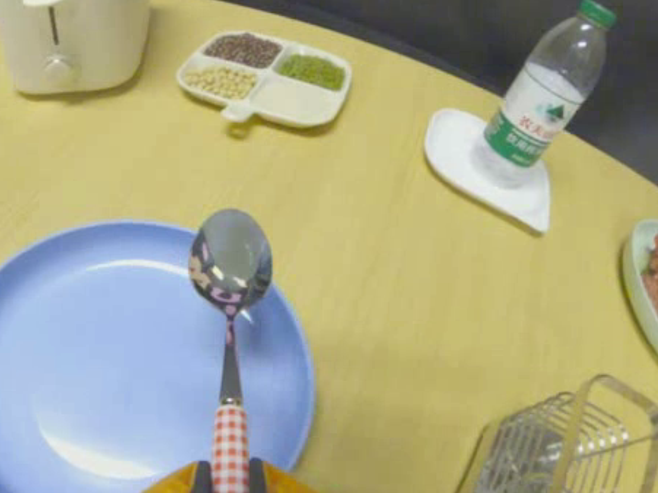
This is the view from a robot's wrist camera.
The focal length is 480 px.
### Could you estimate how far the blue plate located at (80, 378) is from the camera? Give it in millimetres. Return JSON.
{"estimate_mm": 237}

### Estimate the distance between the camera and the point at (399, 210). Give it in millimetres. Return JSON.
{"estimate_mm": 396}

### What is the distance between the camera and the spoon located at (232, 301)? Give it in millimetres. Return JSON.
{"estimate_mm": 198}

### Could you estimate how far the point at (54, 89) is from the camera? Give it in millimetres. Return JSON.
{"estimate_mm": 374}

